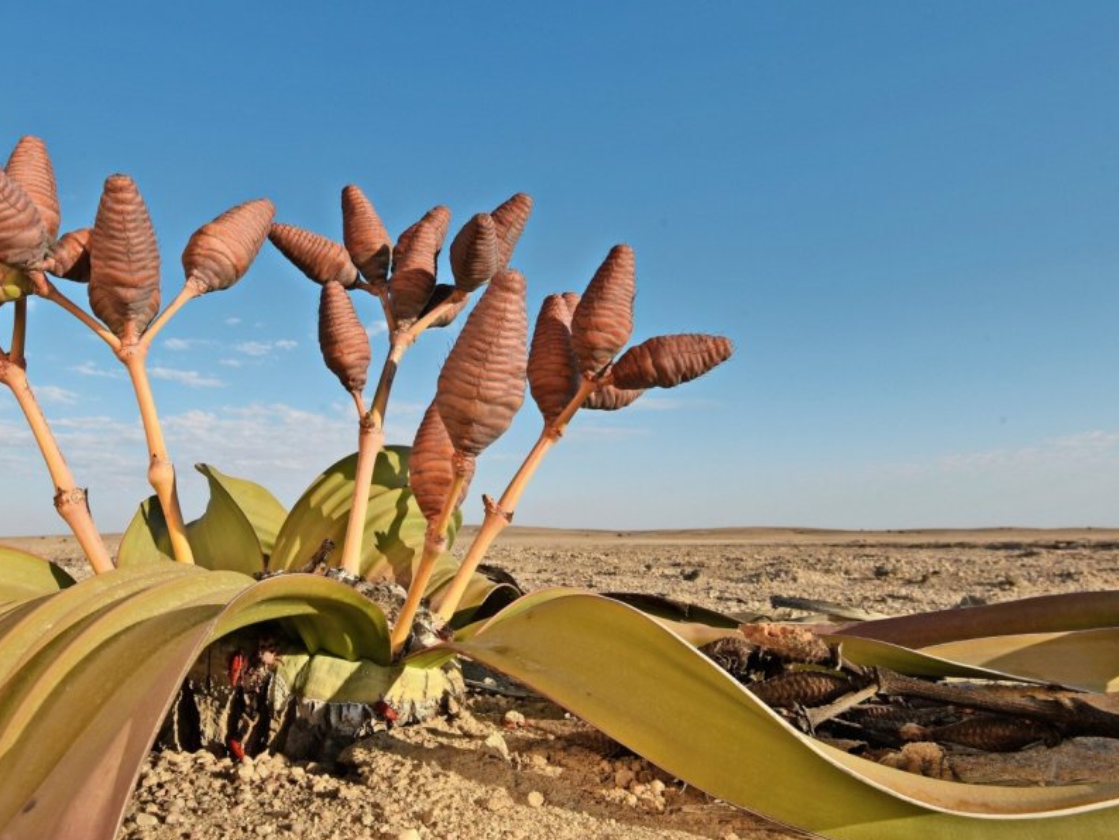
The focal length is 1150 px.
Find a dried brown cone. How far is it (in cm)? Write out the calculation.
Position in the image: (486, 367)
Edge pixels: (464, 455), (511, 271)
Size in pixels = sqrt((511 - 464)^2 + (455 - 271)^2) = 190 px
Actual size ≈ 7.0 cm
Depth = focal length * actual size / size in pixels = 1150 * 7.0 / 190 = 42.4 cm
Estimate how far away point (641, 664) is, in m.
0.36
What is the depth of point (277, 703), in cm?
43.2
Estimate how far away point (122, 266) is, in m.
0.44
